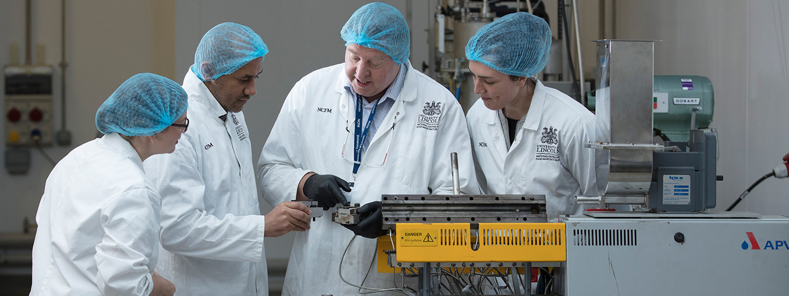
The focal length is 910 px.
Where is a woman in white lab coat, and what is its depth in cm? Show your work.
Position in the image: (527, 118)
Edge pixels: (494, 22), (557, 219)
Size in pixels = sqrt((557 - 494)**2 + (219 - 22)**2) = 207 px
True size ~ 57.8 cm
Depth = focal length * true size / size in pixels = 910 * 57.8 / 207 = 254.1 cm
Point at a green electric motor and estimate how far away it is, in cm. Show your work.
Position in the image: (678, 105)
Edge pixels: (590, 108), (713, 103)
Size in pixels = sqrt((713 - 590)**2 + (108 - 103)**2) = 123 px
True size ~ 39.9 cm
Depth = focal length * true size / size in pixels = 910 * 39.9 / 123 = 295.2 cm
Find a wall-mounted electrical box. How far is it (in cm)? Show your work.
Position in the image: (28, 106)
Edge pixels: (27, 65), (29, 146)
Size in pixels = sqrt((29 - 27)**2 + (146 - 65)**2) = 81 px
True size ~ 38.0 cm
Depth = focal length * true size / size in pixels = 910 * 38.0 / 81 = 426.9 cm
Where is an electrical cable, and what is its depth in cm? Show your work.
Position in the image: (749, 189)
Edge pixels: (726, 211), (774, 171)
Size in pixels = sqrt((774 - 726)**2 + (211 - 171)**2) = 62 px
True size ~ 17.1 cm
Depth = focal length * true size / size in pixels = 910 * 17.1 / 62 = 251.0 cm
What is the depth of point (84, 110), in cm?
437.5
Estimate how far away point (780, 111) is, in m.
2.78
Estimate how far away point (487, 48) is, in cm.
247.8
